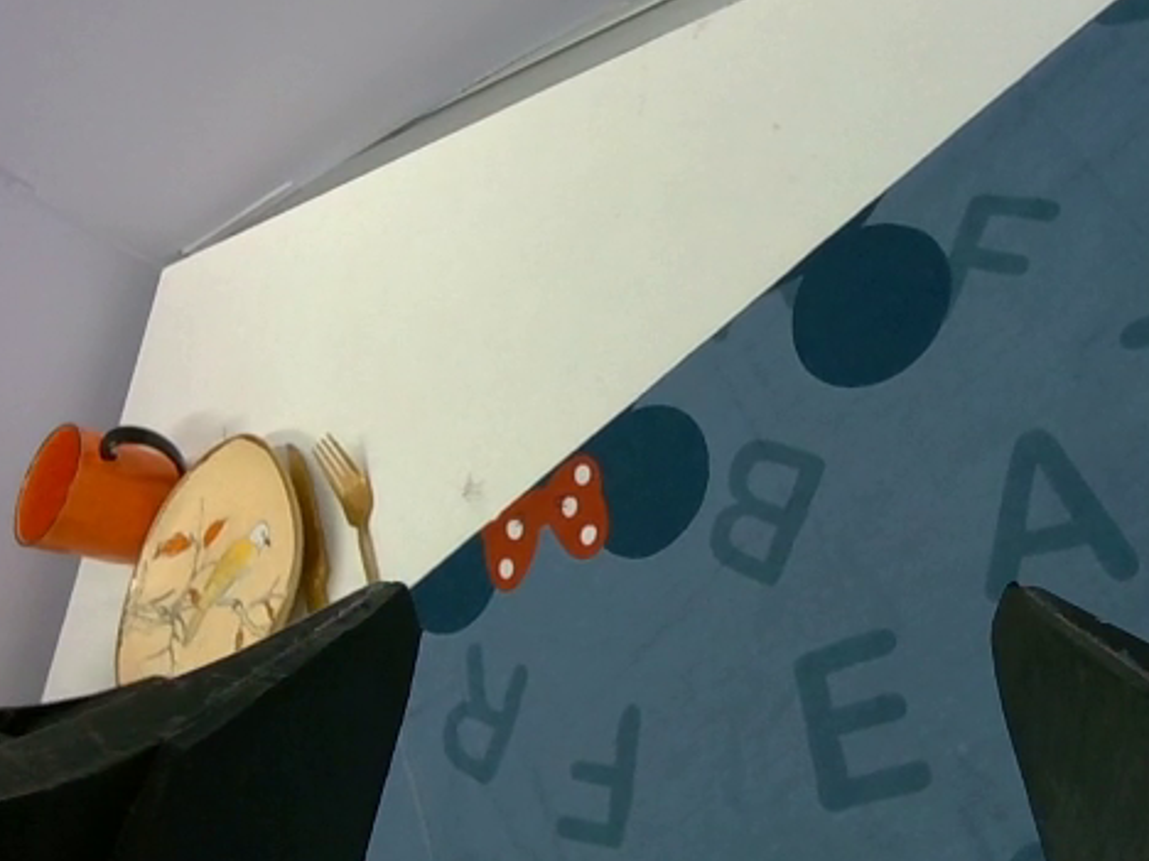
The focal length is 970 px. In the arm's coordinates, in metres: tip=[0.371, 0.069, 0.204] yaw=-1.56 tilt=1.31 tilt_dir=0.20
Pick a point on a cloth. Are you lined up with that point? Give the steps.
Cloth: at (953, 499)
Where the gripper would land if lowered vertically: (1074, 737)
Gap right in the picture ≈ -0.030 m
Gap up in the picture ≈ 0.085 m
Picture right, in the arm's axes = (cos(yaw), sin(yaw)) = (cos(-1.56), sin(-1.56)) = (0.011, -1.000)
Picture up, in the arm's axes = (-sin(yaw), cos(yaw)) = (1.000, 0.011)
Move = gap right × picture right + gap up × picture up = -0.030 × (0.011, -1.000) + 0.085 × (1.000, 0.011) = (0.085, 0.031) m
Target = tip + move = (0.371, 0.069) + (0.085, 0.031) = (0.456, 0.100) m
Distance to move = √(0.085² + 0.031²) = 0.090 m
Lined up (within 0.02 m)? 0.090 ≥ 0.02, so no
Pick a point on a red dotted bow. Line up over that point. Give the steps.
Red dotted bow: at (546, 521)
Where the gripper would land if lowered vertically: (1074, 737)
Gap right in the picture ≈ -0.233 m
Gap up in the picture ≈ 0.119 m
Picture right, in the arm's axes = (cos(yaw), sin(yaw)) = (cos(-1.56), sin(-1.56)) = (0.011, -1.000)
Picture up, in the arm's axes = (-sin(yaw), cos(yaw)) = (1.000, 0.011)
Move = gap right × picture right + gap up × picture up = -0.233 × (0.011, -1.000) + 0.119 × (1.000, 0.011) = (0.116, 0.234) m
Target = tip + move = (0.371, 0.069) + (0.116, 0.234) = (0.487, 0.303) m
Distance to move = √(0.116² + 0.234²) = 0.261 m
Lined up already (within 0.02 m)? 0.261 ≥ 0.02, so no
